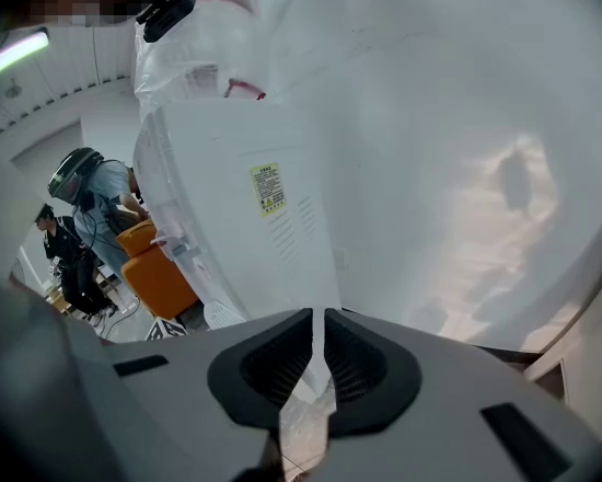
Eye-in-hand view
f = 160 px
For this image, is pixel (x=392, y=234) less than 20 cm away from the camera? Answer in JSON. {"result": false}
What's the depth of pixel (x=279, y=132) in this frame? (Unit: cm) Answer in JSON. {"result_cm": 23.6}
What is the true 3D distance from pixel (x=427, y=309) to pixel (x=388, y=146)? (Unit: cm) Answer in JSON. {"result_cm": 50.8}
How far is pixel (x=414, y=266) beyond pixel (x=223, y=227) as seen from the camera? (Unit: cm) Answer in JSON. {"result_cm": 21.2}
